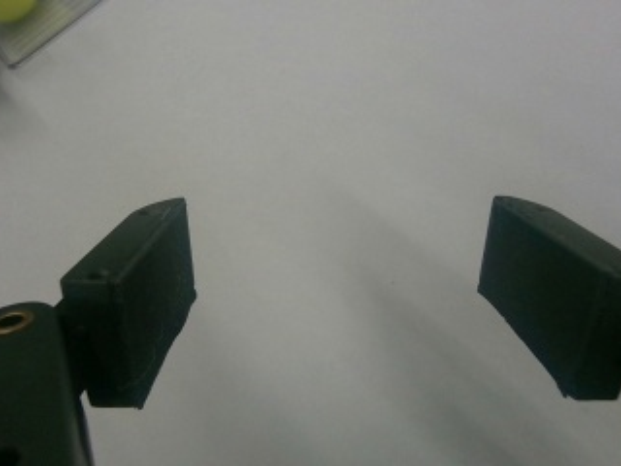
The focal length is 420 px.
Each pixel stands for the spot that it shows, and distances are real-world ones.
point (340, 406) → point (447, 32) length:
18.6 cm.
farther from camera (point (447, 32) vs point (602, 107)):
Point (447, 32).
point (340, 406) z-depth:
14.2 cm.
point (573, 249) or point (68, 214) farther away:
Point (68, 214).
direct distance point (602, 107)–point (511, 251):
12.5 cm.
point (528, 113) depth estimate:
18.1 cm.
estimated depth of point (511, 251):
9.3 cm.
